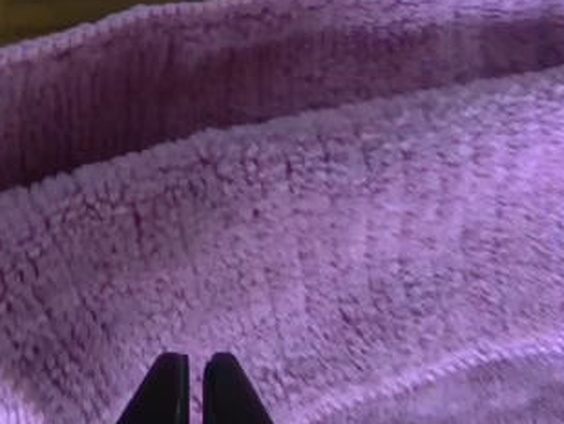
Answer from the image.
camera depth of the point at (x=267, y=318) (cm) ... 13.2
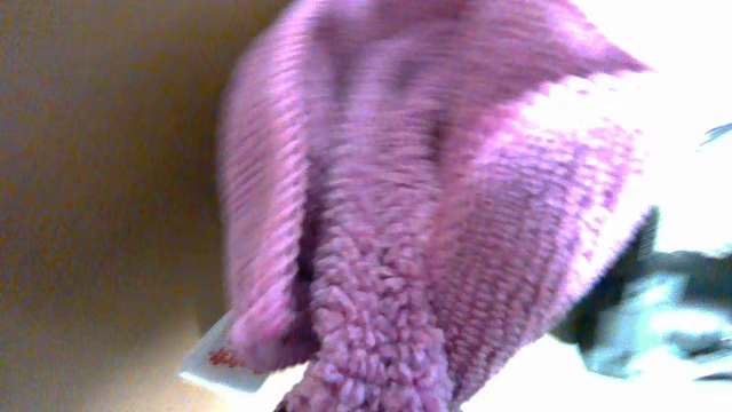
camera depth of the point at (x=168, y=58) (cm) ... 8.2
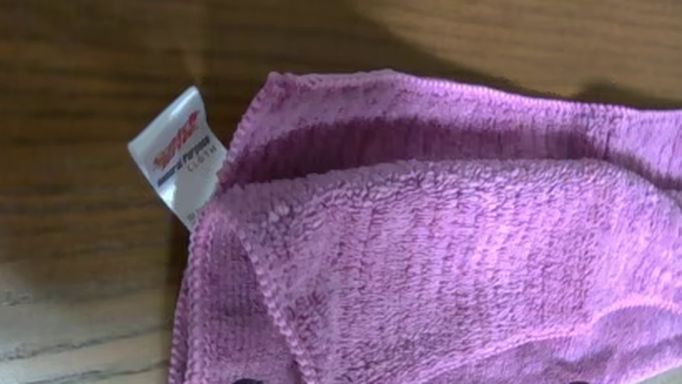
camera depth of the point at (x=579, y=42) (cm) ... 20.3
